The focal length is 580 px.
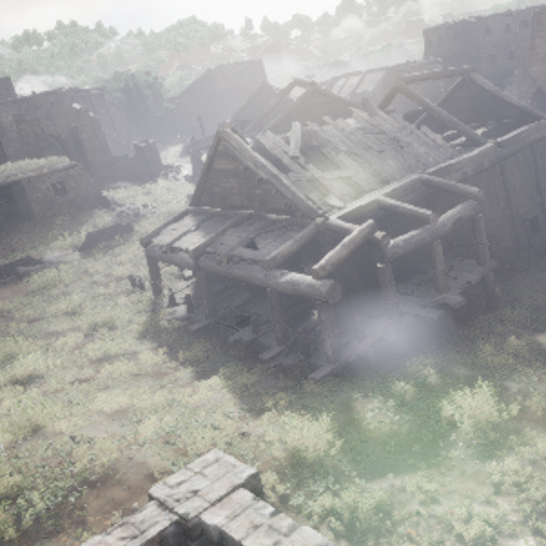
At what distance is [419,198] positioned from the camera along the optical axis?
2000 cm

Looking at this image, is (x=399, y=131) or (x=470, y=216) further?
(x=399, y=131)

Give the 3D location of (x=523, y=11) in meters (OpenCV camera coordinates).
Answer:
(25.67, -26.79, 55.03)

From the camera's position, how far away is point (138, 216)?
3486 centimetres

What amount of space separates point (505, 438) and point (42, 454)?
10398 mm

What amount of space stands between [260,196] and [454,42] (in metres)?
45.7

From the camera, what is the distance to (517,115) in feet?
85.0

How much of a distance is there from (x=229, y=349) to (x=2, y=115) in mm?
30240

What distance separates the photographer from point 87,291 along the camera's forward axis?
2717 centimetres

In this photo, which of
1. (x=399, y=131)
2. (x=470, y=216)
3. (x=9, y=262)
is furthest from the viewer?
(x=9, y=262)

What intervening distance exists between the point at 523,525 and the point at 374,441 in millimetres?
3722

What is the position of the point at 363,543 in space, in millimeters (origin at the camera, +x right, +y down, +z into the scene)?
(1743, 4961, 10781)

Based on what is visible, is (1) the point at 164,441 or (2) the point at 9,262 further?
(2) the point at 9,262

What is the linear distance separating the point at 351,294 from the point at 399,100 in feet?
132

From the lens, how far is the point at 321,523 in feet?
37.5

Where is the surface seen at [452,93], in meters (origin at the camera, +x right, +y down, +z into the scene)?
(9.36, -9.31, 28.54)

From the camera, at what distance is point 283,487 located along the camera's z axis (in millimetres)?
12205

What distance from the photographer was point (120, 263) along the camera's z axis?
29.9m

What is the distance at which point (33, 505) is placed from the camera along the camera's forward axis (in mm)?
12818

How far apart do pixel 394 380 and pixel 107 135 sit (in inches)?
2485

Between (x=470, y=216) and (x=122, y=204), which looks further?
(x=122, y=204)

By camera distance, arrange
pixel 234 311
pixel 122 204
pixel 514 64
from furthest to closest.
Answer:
pixel 514 64 > pixel 122 204 > pixel 234 311

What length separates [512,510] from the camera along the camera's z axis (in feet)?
35.4
